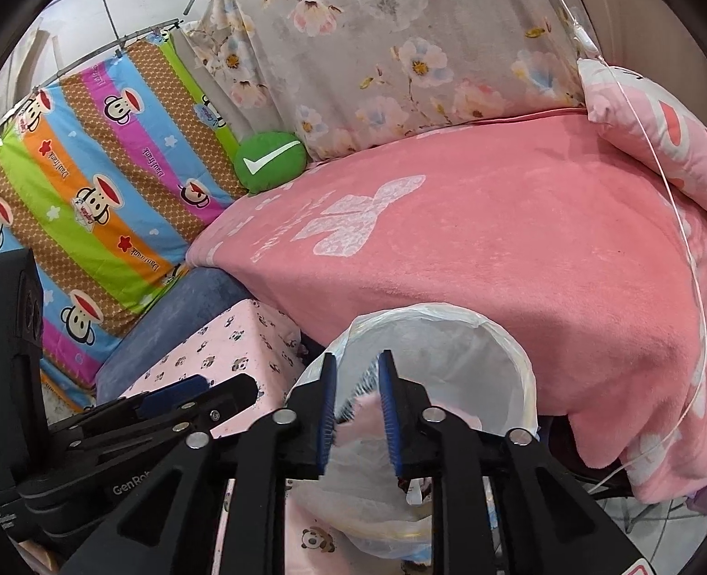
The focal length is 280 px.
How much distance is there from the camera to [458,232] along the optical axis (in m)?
0.35

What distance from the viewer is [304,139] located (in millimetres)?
1137

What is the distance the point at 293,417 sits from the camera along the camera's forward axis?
0.08 metres

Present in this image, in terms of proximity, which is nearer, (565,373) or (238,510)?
(238,510)

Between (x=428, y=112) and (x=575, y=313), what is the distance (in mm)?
808

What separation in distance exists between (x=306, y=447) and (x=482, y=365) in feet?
0.90

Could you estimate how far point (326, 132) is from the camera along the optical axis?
1039mm

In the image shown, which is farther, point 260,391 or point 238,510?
point 260,391

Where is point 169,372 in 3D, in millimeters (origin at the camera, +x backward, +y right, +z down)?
(-496, -393, 178)

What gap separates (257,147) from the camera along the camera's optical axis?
3.797 feet

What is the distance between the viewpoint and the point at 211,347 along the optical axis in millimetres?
492

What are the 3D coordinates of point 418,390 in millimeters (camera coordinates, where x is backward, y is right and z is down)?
(-94, 23, 36)

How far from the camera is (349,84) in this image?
80.0 cm

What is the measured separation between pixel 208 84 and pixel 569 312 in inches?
59.15

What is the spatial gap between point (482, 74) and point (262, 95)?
35.96 inches

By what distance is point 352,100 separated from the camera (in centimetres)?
85.6

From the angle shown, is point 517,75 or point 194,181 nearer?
point 517,75
